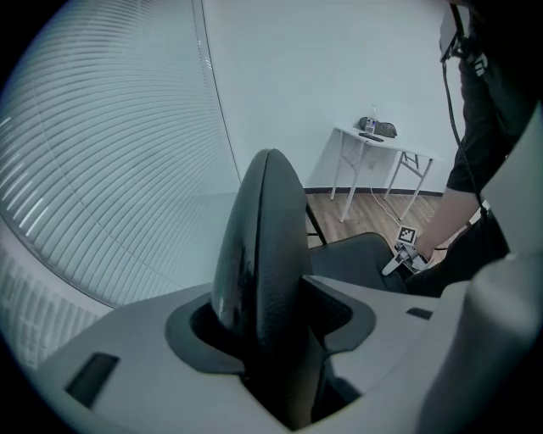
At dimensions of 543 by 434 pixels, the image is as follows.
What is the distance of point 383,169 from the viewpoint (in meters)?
1.227

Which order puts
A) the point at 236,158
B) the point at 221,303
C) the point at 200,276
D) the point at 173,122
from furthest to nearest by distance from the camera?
the point at 236,158
the point at 200,276
the point at 173,122
the point at 221,303

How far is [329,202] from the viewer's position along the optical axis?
1.390 m

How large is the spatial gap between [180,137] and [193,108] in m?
0.223

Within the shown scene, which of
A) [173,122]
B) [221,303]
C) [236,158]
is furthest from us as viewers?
[236,158]

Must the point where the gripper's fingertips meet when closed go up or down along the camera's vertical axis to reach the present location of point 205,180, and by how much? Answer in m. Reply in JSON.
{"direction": "up", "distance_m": 0.256}

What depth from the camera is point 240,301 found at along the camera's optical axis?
0.203 feet

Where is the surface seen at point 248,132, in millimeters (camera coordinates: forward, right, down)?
(1041, -213, -766)

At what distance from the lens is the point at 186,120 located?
47.4 centimetres

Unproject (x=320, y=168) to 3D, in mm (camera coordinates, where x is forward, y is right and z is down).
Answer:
(1277, 521, -515)

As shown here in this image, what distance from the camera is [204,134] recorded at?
2.033 ft

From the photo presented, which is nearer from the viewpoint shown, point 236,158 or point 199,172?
point 199,172

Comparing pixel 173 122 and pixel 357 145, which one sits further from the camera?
pixel 357 145

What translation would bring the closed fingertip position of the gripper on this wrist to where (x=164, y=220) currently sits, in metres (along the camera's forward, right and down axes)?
(0.289, -0.411, -0.036)

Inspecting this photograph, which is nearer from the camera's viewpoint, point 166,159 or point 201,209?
point 166,159

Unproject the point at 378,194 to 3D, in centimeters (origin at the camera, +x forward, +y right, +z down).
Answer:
(144.1, 146.5, -29.7)

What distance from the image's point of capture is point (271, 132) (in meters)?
1.044

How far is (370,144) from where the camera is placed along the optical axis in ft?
1.924

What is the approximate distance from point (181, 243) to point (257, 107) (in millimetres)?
1154

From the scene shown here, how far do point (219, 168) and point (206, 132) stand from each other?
9.47 inches

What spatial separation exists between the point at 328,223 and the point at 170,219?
1.211 metres

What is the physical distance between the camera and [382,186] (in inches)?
54.65

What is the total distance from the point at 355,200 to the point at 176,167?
170.5cm

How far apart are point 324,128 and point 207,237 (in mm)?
1298

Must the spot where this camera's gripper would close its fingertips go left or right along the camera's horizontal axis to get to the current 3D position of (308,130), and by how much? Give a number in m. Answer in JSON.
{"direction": "right", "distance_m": 0.329}

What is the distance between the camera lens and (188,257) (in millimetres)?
502

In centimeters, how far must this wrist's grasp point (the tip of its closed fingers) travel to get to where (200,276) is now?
63.1
